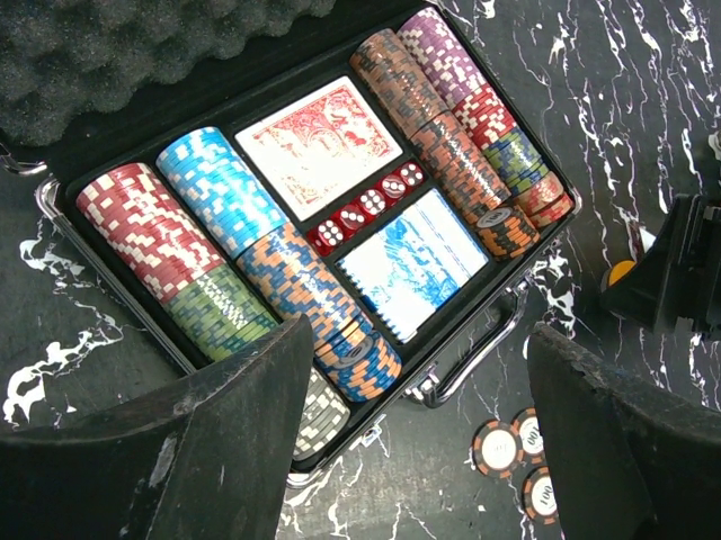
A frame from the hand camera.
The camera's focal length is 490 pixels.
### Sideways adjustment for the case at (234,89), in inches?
I'd say 4.3 inches to the left.

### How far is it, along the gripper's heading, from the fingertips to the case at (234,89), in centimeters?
18.2 centimeters more.

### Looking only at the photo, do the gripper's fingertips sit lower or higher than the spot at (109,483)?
In the photo, the gripper's fingertips appear higher than the spot at (109,483).

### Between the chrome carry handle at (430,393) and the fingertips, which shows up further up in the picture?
In the picture, the fingertips appear further up.

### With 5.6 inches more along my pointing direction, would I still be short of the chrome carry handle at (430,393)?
No.

